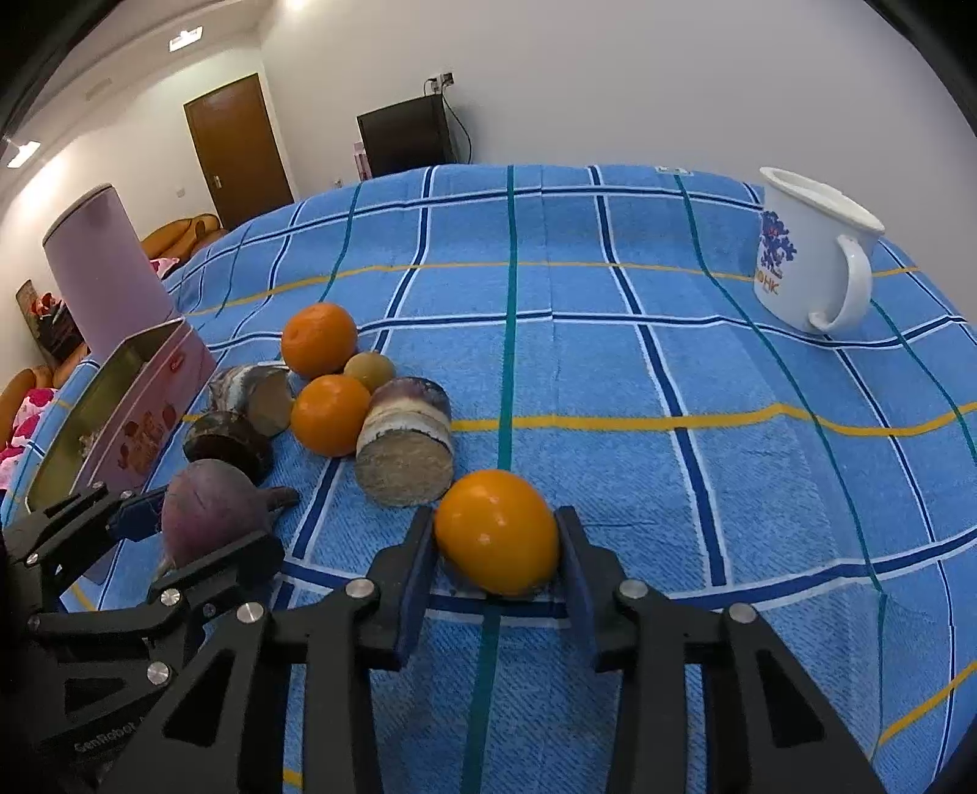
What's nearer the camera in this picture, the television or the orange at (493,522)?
The orange is the nearer one.

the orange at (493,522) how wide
My estimate is 4.0 centimetres.

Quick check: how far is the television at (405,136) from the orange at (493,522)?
About 203.2 centimetres, straight-line.

